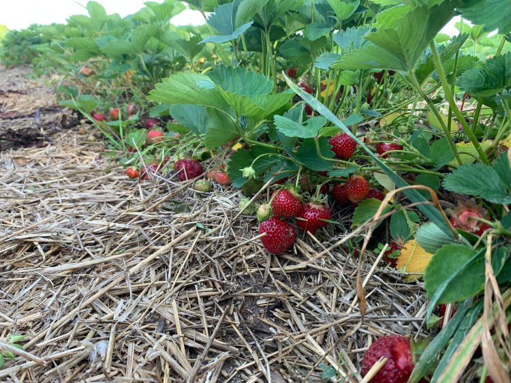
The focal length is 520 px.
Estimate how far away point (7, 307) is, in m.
0.486
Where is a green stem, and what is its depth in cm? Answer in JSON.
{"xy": [454, 104], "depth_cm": 44.5}
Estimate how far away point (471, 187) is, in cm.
40.2
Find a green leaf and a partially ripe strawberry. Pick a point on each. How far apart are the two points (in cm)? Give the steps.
Green leaf: at (370, 154), depth ≈ 37.6 cm
Partially ripe strawberry: at (468, 219), depth ≈ 38.9 cm
Offset in the image plane ≈ 8.9 cm
Depth offset = 38.9 − 37.6 = 1.3 cm
Straight-line distance = √(offset in the image plane² + depth offset²) = √(8.9² + 1.3²) = 9.0 cm
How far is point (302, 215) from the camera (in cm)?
51.1
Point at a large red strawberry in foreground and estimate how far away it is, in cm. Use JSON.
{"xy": [276, 235], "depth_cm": 49.6}
